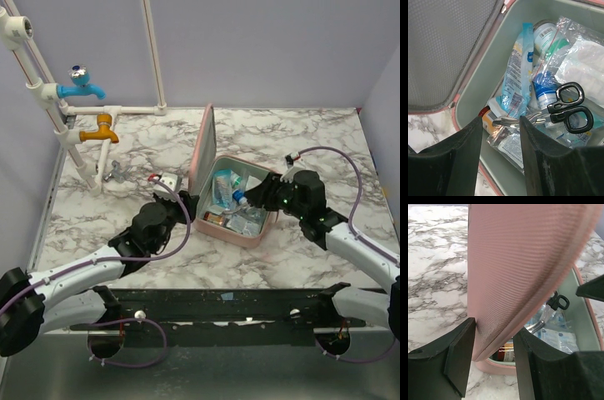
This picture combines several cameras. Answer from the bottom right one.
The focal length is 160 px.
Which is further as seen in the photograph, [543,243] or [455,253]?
[455,253]

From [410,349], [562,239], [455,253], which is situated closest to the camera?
[562,239]

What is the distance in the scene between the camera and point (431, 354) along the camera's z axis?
67 millimetres

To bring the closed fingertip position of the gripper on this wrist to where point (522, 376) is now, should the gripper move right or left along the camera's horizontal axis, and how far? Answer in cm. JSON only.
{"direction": "right", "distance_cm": 2.1}

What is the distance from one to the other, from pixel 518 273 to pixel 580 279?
1.032 feet

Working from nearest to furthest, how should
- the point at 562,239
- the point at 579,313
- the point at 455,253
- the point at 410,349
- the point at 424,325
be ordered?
the point at 562,239 → the point at 410,349 → the point at 424,325 → the point at 579,313 → the point at 455,253

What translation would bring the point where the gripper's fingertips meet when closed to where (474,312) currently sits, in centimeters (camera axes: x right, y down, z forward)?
(-1.8, -1.1, 0.8)

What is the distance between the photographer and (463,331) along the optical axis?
0.347 ft

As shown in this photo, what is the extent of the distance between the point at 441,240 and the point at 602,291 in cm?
40.4

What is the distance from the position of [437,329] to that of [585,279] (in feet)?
1.457

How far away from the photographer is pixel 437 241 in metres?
0.424

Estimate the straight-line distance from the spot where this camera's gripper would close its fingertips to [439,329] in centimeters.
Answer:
19.7

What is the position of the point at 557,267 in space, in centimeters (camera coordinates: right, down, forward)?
(2.3, -1.5, 7.2)

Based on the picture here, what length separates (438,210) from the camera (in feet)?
1.622

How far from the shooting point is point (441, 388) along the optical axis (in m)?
0.065

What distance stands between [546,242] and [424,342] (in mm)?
290

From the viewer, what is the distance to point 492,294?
118 millimetres

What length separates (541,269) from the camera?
75 millimetres

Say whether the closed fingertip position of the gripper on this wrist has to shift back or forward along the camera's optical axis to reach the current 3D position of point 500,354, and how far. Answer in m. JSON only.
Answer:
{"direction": "forward", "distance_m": 0.116}

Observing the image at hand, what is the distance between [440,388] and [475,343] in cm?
9.2

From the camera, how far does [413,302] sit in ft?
1.046

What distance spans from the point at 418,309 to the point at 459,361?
0.272 meters

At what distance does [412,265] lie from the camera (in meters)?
0.364

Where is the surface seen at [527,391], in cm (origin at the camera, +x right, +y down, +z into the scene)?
(0.9, 3.9, 6.9)

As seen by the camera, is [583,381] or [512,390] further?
[512,390]

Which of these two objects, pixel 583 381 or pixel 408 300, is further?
pixel 408 300

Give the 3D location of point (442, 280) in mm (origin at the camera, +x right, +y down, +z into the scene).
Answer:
(-148, -51, 364)
